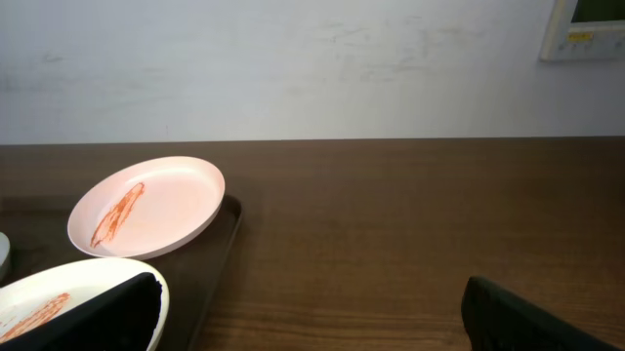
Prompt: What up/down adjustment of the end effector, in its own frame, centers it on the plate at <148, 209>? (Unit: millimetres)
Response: down: 144 millimeters

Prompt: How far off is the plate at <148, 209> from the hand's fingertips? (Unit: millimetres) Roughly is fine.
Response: approximately 387 millimeters

